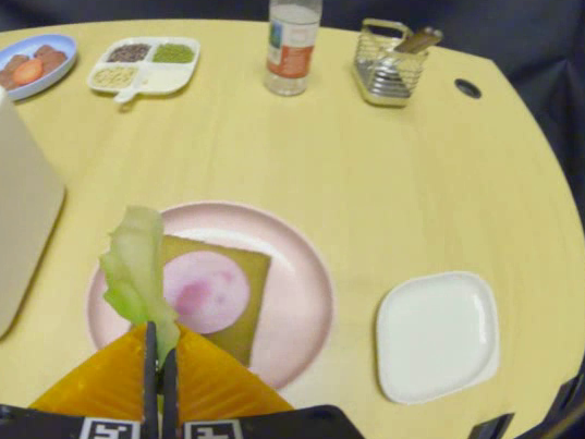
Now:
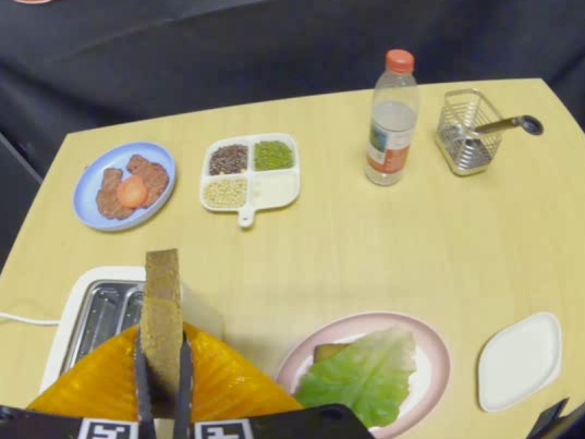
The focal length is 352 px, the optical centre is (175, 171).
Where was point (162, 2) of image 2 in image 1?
out of view
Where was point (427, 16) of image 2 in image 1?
out of view
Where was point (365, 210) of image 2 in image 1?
[253, 111]
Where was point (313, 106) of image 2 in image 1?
[231, 27]
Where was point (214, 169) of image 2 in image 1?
[111, 59]
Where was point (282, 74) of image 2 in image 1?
[214, 4]
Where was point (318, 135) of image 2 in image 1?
[226, 47]
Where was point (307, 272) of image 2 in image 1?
[171, 158]
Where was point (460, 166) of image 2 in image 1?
[372, 92]
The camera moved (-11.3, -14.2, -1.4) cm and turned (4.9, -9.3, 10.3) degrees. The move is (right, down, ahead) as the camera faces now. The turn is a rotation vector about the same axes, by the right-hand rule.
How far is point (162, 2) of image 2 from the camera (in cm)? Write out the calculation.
Match in image 1: out of view, so can't triangulate
Estimated depth ≈ 64.4 cm
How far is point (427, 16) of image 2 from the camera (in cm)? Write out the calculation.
Match in image 1: out of view, so can't triangulate
Estimated depth ≈ 54.6 cm
